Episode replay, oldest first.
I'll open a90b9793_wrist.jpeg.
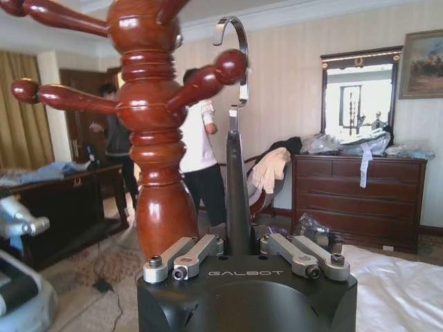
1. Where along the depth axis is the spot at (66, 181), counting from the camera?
Approx. 2.58 meters.
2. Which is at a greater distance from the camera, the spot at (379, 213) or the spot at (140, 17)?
The spot at (379, 213).
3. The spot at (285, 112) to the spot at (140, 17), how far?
Approx. 3.18 meters.
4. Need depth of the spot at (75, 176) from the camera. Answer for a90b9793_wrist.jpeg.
Approx. 2.65 meters.
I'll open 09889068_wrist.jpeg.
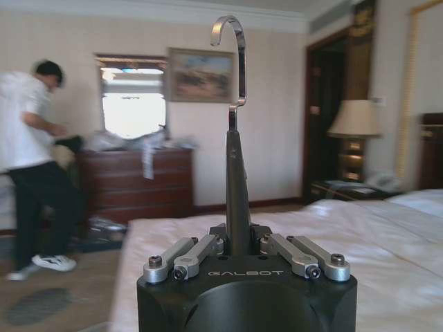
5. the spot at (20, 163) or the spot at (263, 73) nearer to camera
The spot at (20, 163).
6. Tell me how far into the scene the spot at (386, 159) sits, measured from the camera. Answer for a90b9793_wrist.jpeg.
Approx. 2.50 meters.
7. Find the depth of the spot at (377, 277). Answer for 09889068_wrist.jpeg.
Approx. 0.93 meters.
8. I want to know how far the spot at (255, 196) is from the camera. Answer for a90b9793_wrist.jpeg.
Approx. 2.88 meters.
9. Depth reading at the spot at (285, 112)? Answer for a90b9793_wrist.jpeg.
Approx. 3.31 meters.
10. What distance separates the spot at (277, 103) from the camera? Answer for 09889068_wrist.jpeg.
Approx. 3.65 meters.
